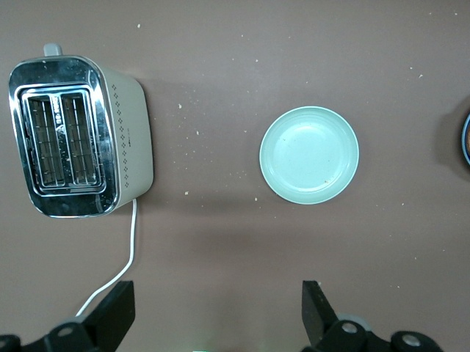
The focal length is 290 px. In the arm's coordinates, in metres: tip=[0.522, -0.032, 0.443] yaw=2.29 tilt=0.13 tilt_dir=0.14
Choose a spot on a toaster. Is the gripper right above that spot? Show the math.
Toaster: at (81, 116)
Spot straight below the gripper: (247, 167)
Gap right in the image ≈ -0.251 m
Gap up in the image ≈ 0.107 m
Image right, in the arm's axes = (cos(yaw), sin(yaw)) = (cos(2.29), sin(2.29)) = (-0.659, 0.752)
Image up, in the arm's axes = (-sin(yaw), cos(yaw)) = (-0.752, -0.659)
Move = gap right · image right + gap up · image up = -0.251 · (-0.659, 0.752) + 0.107 · (-0.752, -0.659) = (0.085, -0.259) m
New position = tip + move = (0.522, -0.032) + (0.085, -0.259) = (0.607, -0.291) m
Length of the move = √(0.085² + (-0.259)²) = 0.273 m
Lined up (within 0.02 m)? 0.273 ≥ 0.02, so no
